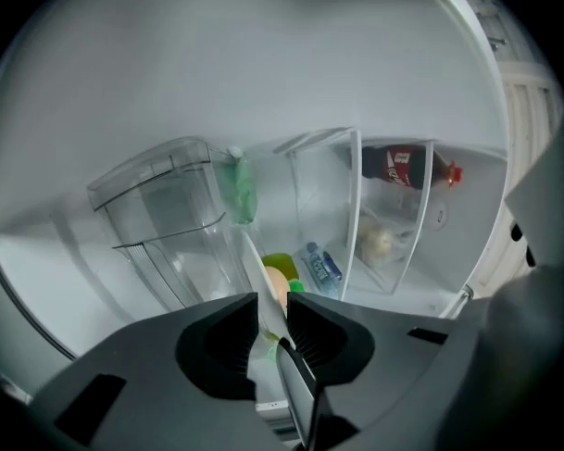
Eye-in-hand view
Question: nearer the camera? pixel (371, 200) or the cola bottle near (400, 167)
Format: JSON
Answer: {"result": "cola bottle near (400, 167)"}

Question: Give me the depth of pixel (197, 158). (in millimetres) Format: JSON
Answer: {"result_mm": 103}

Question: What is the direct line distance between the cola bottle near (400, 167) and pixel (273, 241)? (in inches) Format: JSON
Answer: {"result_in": 17.2}

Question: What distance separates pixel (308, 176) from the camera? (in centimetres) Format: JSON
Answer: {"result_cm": 43.3}

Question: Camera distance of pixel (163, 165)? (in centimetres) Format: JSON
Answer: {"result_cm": 8.6}

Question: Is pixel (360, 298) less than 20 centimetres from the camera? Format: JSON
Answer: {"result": false}

